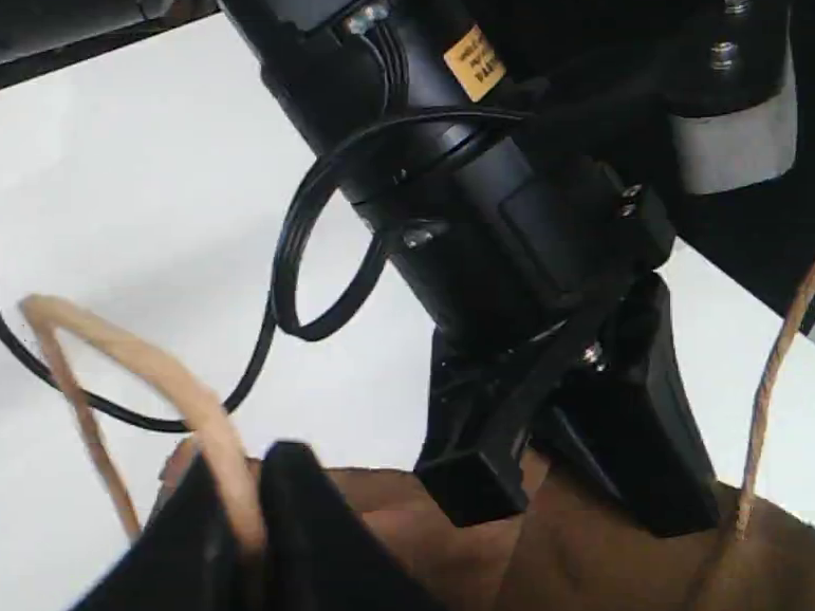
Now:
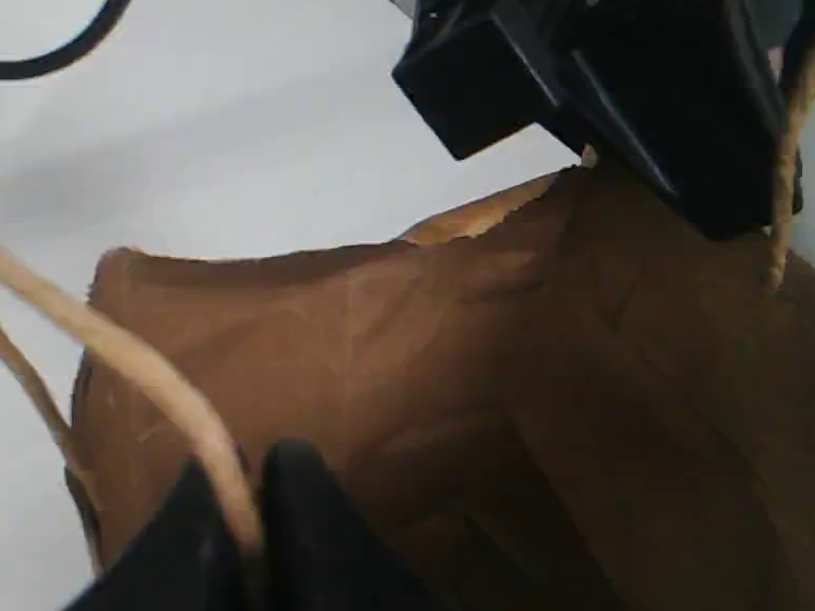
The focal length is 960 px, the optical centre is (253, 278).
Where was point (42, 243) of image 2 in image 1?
[176, 339]
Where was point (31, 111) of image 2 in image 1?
[152, 211]
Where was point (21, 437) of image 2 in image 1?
hidden
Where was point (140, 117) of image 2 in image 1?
[250, 211]
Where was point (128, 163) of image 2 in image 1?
[244, 257]
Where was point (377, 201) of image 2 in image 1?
hidden
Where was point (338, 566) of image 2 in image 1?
on the gripper
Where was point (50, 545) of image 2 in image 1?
out of view
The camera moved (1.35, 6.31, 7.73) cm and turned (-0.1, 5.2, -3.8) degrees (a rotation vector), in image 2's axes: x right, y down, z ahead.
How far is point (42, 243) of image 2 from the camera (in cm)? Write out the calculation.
Match in image 1: (176, 339)
Lens distortion: small
With the camera's turn undone = (176, 339) rotated by (0.1, -5.2, 3.8) degrees = (84, 330)
Parallax in y = 330 - 243 = 87 px
Pixels from centre = 330 - 278 = 52 px
Depth = (focal length * move down - pixels from centre * move ahead) / parallax = (960 * 6.31 - 52 * 7.73) / 87 = (6057.6 - 401.96) / 87 = 5655.64 / 87 = 65.0 cm
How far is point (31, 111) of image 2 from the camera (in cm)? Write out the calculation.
Match in image 1: (152, 211)
Lens distortion: small
With the camera's turn undone = (152, 211) rotated by (0.1, -5.2, 3.8) degrees = (68, 199)
Parallax in y = 199 - 111 = 88 px
Pixels from centre = 199 - 278 = -79 px
Depth = (focal length * move down - pixels from centre * move ahead) / parallax = (960 * 6.31 - (-79) * 7.73) / 88 = (6057.6 - (-610.67)) / 88 = 6668.27 / 88 = 75.8 cm
